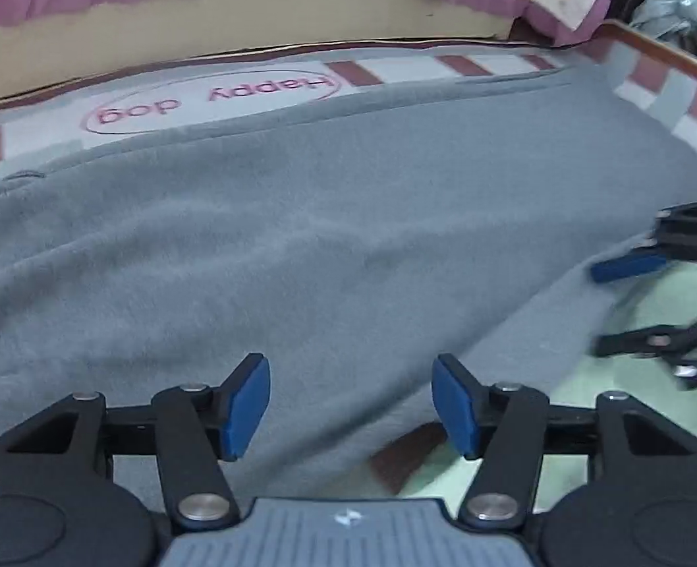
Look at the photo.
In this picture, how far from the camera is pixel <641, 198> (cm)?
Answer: approx. 45.6 cm
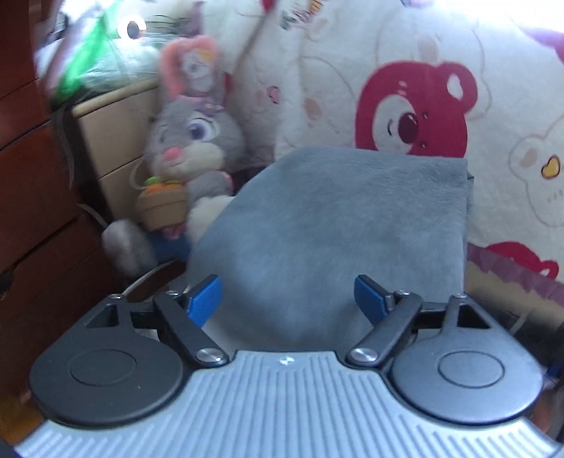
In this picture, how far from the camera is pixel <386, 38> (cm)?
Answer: approx. 31.9 cm
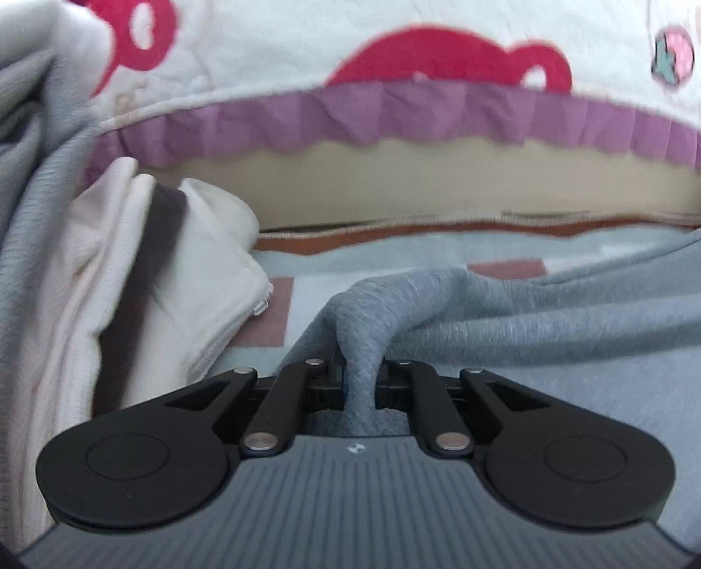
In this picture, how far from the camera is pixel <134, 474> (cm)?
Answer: approx. 4.6 cm
